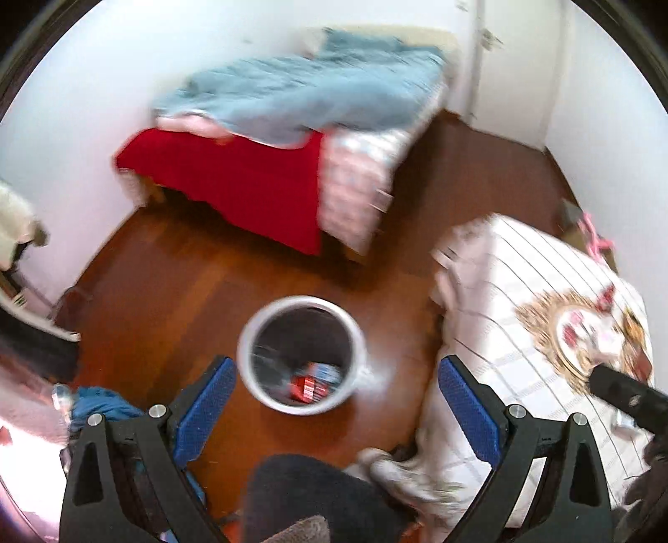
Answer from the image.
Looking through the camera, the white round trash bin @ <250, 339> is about 504 millimeters away.
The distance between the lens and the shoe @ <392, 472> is 290 millimeters.
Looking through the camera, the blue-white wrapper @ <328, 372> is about 671 millimeters away.
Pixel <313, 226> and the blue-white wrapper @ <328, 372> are 443 millimeters apart.
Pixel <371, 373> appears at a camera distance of 712 millimeters.
